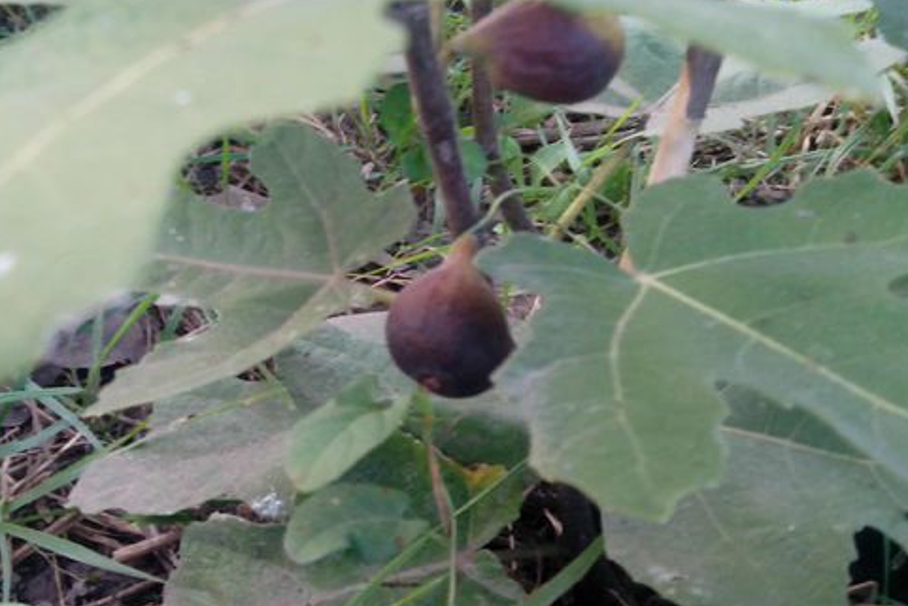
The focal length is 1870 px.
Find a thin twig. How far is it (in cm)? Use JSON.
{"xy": [491, 140], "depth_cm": 59.3}
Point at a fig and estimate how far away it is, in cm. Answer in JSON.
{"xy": [450, 325], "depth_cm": 54.6}
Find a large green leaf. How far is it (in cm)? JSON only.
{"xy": [74, 144], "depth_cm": 38.5}
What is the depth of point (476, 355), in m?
0.548
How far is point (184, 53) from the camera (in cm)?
40.2
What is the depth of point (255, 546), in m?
0.639
